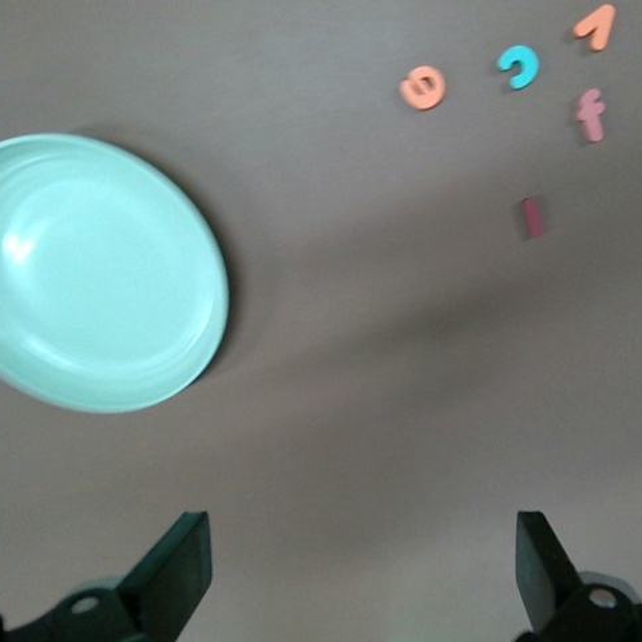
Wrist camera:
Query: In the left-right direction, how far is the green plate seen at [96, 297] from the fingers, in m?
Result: Around 0.211 m left.
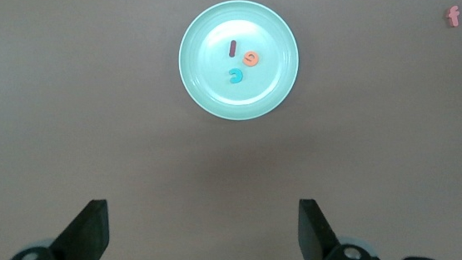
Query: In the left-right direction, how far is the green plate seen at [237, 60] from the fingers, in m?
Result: Around 0.031 m right.
